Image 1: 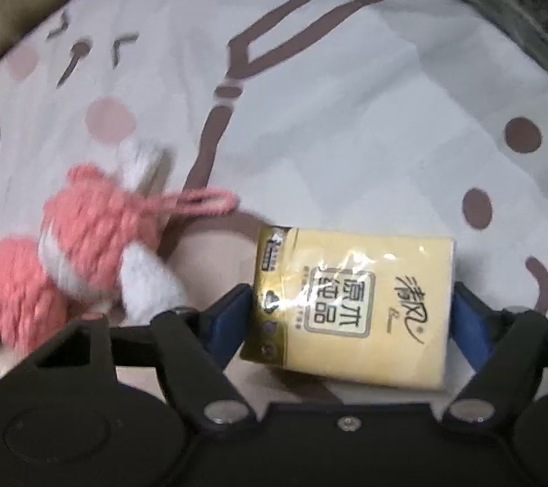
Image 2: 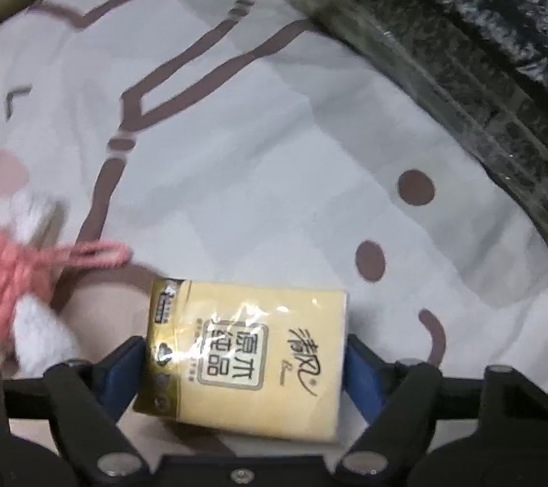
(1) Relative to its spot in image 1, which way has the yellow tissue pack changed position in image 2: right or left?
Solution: left
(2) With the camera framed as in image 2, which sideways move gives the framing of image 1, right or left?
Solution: left
